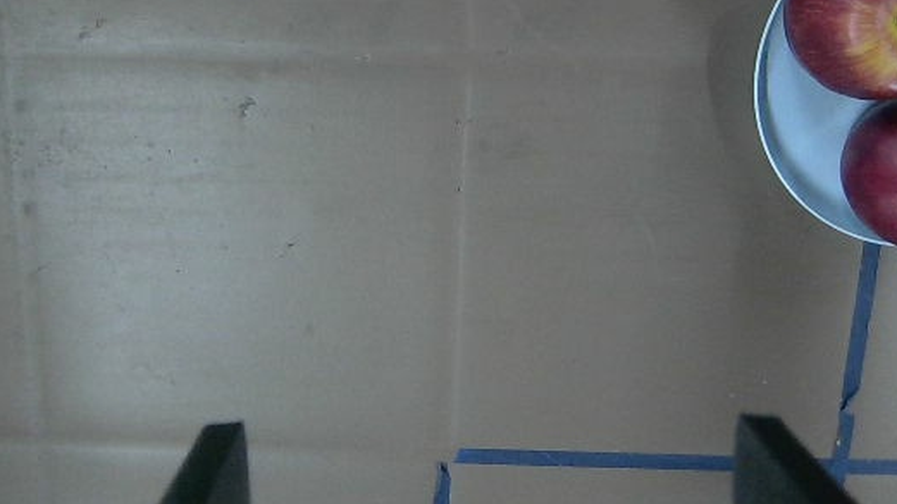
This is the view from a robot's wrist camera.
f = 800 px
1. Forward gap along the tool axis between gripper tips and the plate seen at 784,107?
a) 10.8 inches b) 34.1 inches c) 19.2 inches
a)
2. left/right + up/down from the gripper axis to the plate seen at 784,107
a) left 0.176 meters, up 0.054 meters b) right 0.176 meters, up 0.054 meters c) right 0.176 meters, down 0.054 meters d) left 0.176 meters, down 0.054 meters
b)
